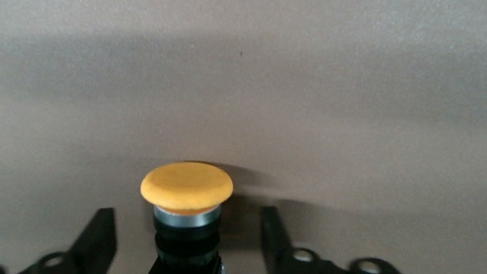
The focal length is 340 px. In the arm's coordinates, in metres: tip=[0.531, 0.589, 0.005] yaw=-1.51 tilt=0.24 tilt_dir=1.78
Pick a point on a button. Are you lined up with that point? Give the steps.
Button: at (186, 186)
Spot straight below the gripper: (188, 220)
Offset right in the picture ≈ 0.007 m
Offset up in the picture ≈ 0.027 m
Picture right, in the arm's axes = (cos(yaw), sin(yaw)) = (cos(-1.51), sin(-1.51)) = (0.061, -0.998)
Picture up, in the arm's axes = (-sin(yaw), cos(yaw)) = (0.998, 0.061)
Move = offset right × picture right + offset up × picture up = 0.007 × (0.061, -0.998) + 0.027 × (0.998, 0.061) = (0.027, -0.005) m
Target = tip + move = (0.531, 0.589) + (0.027, -0.005) = (0.558, 0.584) m
Distance to move = √(0.027² + (-0.005)²) = 0.027 m
Lined up (within 0.02 m)? 0.027 ≥ 0.02, so no
